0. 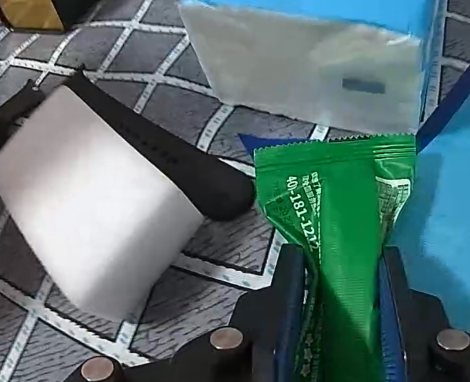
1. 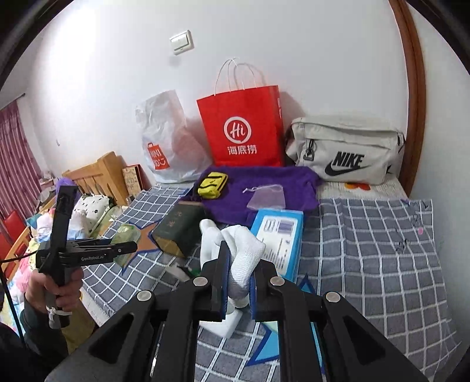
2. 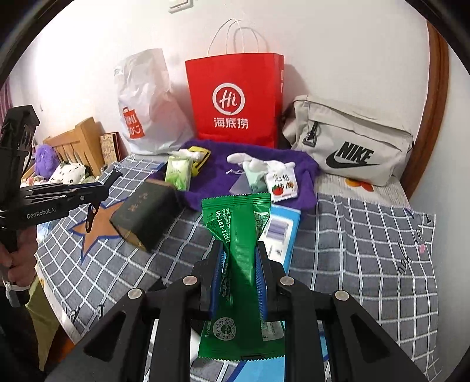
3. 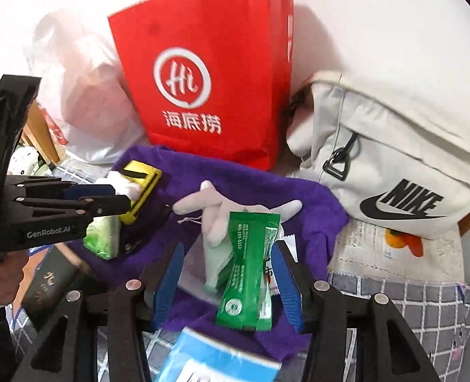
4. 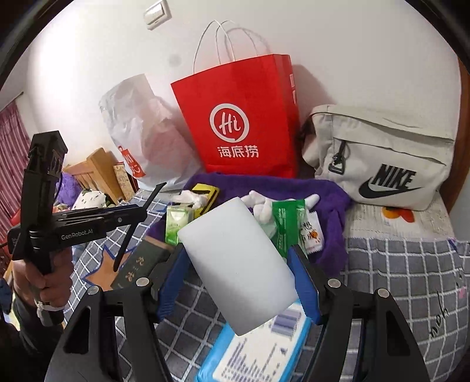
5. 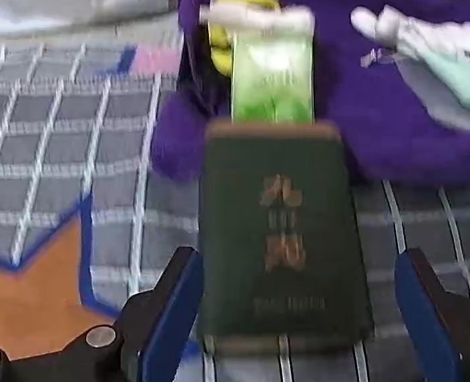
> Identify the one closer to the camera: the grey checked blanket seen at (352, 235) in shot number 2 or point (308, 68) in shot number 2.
the grey checked blanket seen at (352, 235) in shot number 2
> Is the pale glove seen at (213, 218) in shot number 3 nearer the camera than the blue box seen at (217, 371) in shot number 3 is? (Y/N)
N
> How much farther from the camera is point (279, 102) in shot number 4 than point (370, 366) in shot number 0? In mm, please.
173 millimeters
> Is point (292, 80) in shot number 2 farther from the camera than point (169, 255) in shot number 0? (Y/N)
Y
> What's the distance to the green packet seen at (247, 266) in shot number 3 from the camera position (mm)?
203 millimeters
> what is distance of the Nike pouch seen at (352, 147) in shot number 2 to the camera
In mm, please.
343 millimeters
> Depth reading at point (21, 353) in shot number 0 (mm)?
141 millimeters
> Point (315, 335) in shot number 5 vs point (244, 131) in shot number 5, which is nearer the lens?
point (315, 335) in shot number 5
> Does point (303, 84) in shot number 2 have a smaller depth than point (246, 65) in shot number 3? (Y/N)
N
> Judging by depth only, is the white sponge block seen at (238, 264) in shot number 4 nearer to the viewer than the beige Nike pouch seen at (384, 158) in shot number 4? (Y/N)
Y
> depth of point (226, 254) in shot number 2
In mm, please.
109 millimeters
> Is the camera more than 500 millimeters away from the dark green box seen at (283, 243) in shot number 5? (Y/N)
N
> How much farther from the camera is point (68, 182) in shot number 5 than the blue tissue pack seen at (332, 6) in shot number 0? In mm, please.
152 millimeters
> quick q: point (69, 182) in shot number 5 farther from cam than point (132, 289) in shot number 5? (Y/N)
Y
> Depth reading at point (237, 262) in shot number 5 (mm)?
182 millimeters
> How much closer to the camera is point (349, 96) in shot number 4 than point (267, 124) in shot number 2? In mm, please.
118 millimeters
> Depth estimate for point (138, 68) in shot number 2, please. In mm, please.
314 millimeters
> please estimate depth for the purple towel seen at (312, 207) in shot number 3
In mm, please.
253 millimeters
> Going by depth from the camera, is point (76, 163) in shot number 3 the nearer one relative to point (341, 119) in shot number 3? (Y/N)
N
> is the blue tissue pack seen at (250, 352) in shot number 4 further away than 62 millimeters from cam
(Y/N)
Y
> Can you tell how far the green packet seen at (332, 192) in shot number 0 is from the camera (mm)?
123 millimeters
